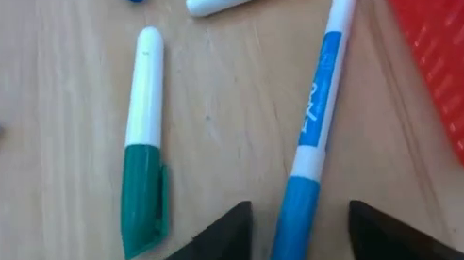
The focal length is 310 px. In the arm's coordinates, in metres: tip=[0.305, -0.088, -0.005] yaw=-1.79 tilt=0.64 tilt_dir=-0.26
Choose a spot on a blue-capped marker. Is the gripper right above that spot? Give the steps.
Blue-capped marker: pixel (306, 155)
Going straight down, the gripper lands at: (297, 211)
Error right in the image ≈ 0.003 m
Error up in the image ≈ 0.019 m
Image right, in the arm's axes = (cos(yaw), sin(yaw)) = (cos(-1.79), sin(-1.79)) = (-0.217, -0.976)
Image up, in the arm's axes = (-sin(yaw), cos(yaw)) = (0.976, -0.217)
Move = error right × image right + error up × image up = 0.003 × (-0.217, -0.976) + 0.019 × (0.976, -0.217) = (0.018, -0.007) m
New position = tip + move = (0.305, -0.088) + (0.018, -0.007) = (0.323, -0.095) m
Distance to move = √(0.018² + (-0.007)²) = 0.019 m
Lined up (within 0.02 m)? 0.019 < 0.02, so yes
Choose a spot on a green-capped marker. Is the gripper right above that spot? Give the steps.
Green-capped marker: pixel (142, 193)
Going straight down, the gripper lands at: (297, 211)
Error right in the image ≈ -0.054 m
Error up in the image ≈ 0.005 m
Image right, in the arm's axes = (cos(yaw), sin(yaw)) = (cos(-1.79), sin(-1.79)) = (-0.217, -0.976)
Image up, in the arm's axes = (-sin(yaw), cos(yaw)) = (0.976, -0.217)
Move = error right × image right + error up × image up = -0.054 × (-0.217, -0.976) + 0.005 × (0.976, -0.217) = (0.017, 0.052) m
New position = tip + move = (0.305, -0.088) + (0.017, 0.052) = (0.322, -0.036) m
Distance to move = √(0.017² + 0.052²) = 0.055 m
Lined up (within 0.02 m)? 0.055 ≥ 0.02, so no
